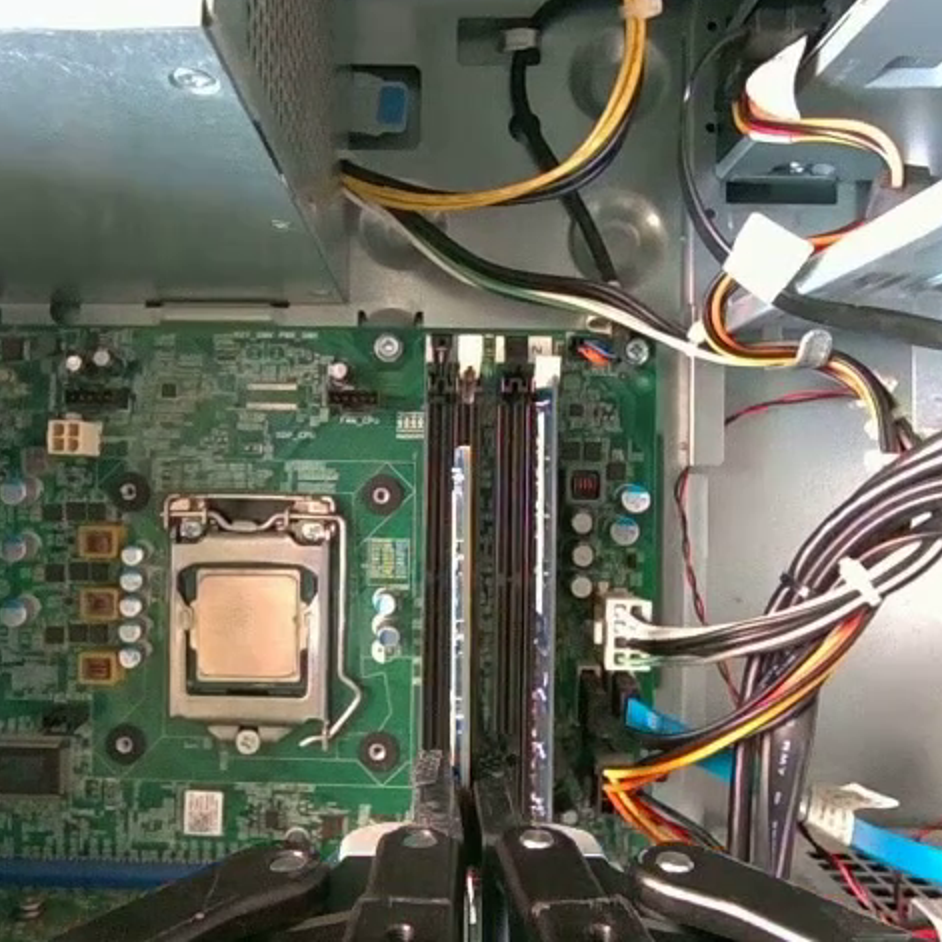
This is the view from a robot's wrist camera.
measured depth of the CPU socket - 23.0 centimeters
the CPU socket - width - 4.9 centimeters
